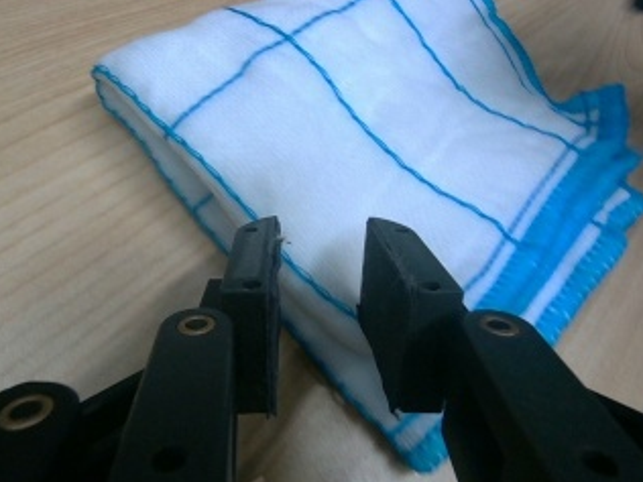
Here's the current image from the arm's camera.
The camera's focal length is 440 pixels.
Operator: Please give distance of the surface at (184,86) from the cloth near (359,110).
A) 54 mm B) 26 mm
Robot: A) 54 mm
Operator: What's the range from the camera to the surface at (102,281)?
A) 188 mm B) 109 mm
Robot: B) 109 mm
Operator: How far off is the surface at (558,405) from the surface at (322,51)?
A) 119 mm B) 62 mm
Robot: A) 119 mm
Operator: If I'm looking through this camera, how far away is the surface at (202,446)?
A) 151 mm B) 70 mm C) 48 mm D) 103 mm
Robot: C) 48 mm
